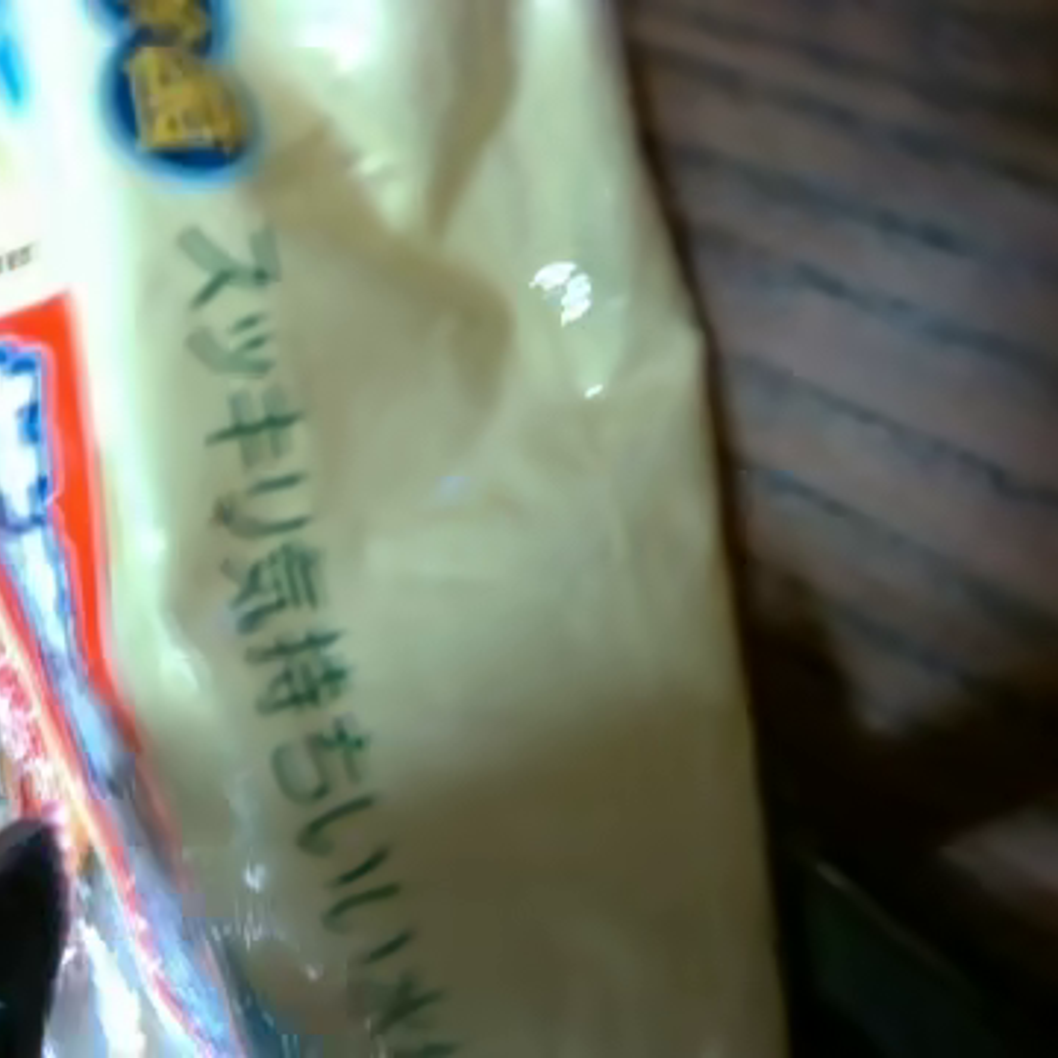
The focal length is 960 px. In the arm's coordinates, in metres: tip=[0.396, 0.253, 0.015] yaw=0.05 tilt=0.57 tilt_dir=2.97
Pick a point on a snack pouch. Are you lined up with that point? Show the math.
Snack pouch: pixel (263, 333)
Going straight down, the gripper lands at: (406, 875)
Offset right in the image ≈ -0.004 m
Offset up in the image ≈ 0.054 m
Image right, in the arm's axes = (cos(yaw), sin(yaw)) = (cos(0.05), sin(0.05)) = (0.999, 0.050)
Image up, in the arm's axes = (-sin(yaw), cos(yaw)) = (-0.050, 0.999)
Move = offset right × image right + offset up × image up = -0.004 × (0.999, 0.050) + 0.054 × (-0.050, 0.999) = (-0.007, 0.054) m
Target = tip + move = (0.396, 0.253) + (-0.007, 0.054) = (0.389, 0.307) m
Distance to move = √((-0.007)² + 0.054²) = 0.054 m
Lined up (within 0.02 m)? 0.054 ≥ 0.02, so no
